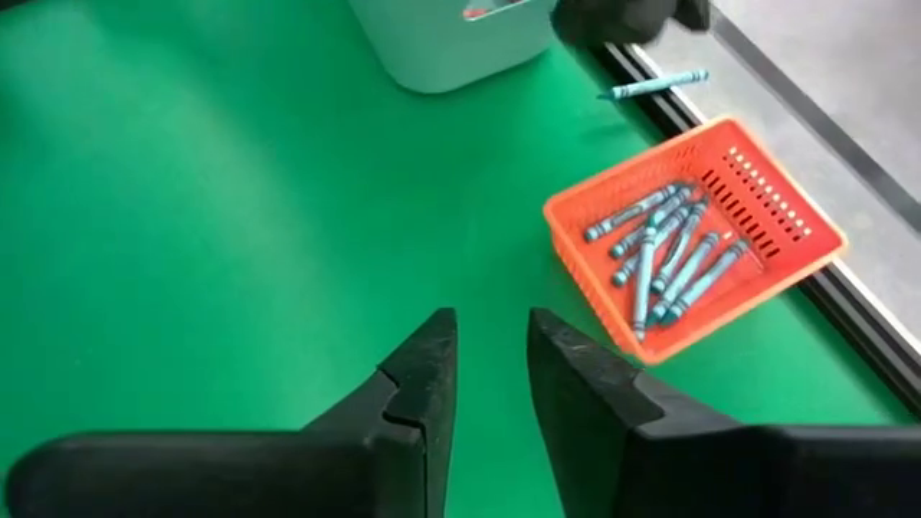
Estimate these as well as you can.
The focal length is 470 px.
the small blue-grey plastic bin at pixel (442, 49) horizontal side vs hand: left
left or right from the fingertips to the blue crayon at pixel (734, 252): right
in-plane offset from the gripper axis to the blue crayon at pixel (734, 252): right by 18cm / down by 6cm
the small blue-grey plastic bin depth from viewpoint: 32cm
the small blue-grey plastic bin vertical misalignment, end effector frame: up by 8cm
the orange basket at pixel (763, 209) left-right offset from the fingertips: right by 20cm
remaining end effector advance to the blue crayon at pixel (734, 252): 21cm
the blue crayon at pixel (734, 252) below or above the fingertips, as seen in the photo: above
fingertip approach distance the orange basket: 21cm
